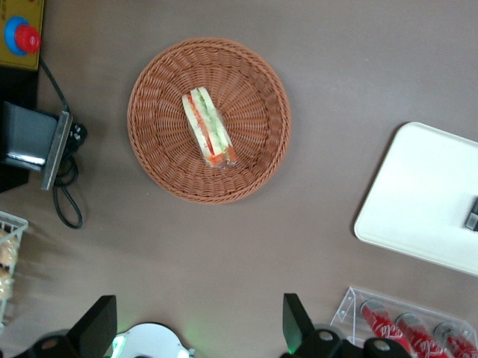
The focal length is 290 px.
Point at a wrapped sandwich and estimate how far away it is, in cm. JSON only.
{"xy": [208, 127], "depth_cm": 48.3}
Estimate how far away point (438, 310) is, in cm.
68.8
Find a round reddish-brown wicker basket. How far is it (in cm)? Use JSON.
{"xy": [258, 159], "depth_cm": 57.1}
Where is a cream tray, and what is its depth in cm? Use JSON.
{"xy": [426, 202], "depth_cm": 61.1}
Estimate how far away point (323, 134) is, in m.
0.576
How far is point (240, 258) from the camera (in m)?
0.656
